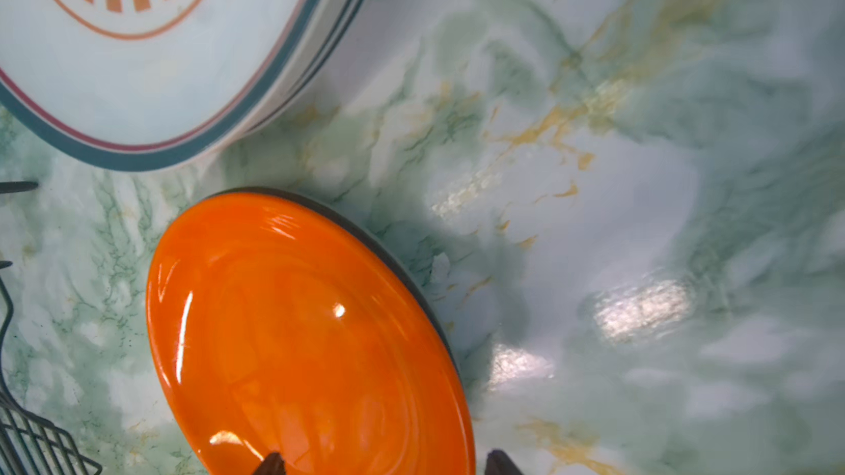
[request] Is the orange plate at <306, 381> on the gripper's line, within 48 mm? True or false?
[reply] true
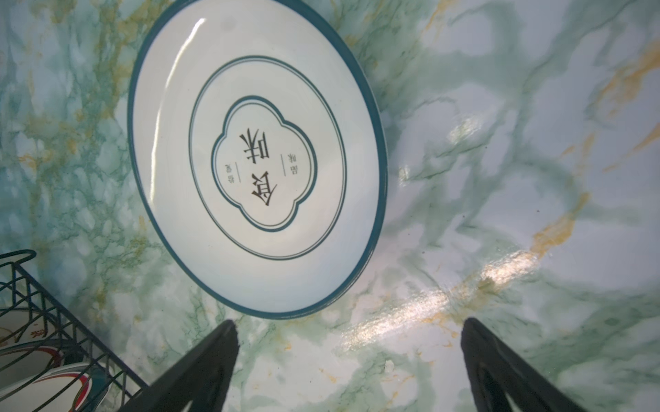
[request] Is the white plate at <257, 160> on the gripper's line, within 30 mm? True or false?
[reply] false
